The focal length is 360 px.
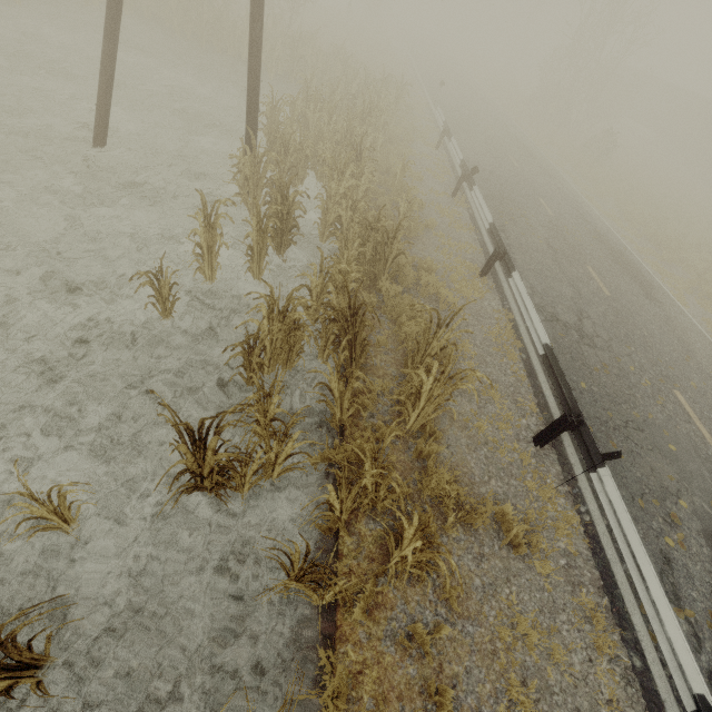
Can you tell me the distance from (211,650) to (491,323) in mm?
7662

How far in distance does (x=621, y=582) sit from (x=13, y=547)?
7432 mm

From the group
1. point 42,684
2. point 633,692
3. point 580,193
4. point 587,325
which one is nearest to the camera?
point 42,684

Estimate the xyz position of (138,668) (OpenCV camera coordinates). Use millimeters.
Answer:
(-2110, 3027, 3453)

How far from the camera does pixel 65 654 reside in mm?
3383

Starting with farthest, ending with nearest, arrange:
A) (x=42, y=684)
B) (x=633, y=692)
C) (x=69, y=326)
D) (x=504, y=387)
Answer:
(x=504, y=387) → (x=69, y=326) → (x=633, y=692) → (x=42, y=684)

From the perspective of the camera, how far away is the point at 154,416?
5.07 meters

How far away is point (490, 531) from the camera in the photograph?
500 centimetres

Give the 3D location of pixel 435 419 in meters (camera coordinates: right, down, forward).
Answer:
(1.35, 1.08, 6.03)

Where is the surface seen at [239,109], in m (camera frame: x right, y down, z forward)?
(-4.42, -9.36, 13.52)

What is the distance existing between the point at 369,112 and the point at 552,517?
42.1 feet

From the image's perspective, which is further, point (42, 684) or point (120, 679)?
point (120, 679)

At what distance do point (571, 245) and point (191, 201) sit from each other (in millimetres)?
12166

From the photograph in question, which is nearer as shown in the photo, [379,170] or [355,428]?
[355,428]

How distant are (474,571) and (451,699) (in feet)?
4.55

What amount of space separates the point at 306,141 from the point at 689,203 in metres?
27.7

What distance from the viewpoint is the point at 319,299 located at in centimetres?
611

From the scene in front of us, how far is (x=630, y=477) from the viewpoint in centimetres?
612

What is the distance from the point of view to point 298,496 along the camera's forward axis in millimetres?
4879

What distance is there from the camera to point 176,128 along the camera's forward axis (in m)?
11.1

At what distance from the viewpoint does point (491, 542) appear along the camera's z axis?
16.1 feet

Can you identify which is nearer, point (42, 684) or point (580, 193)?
point (42, 684)
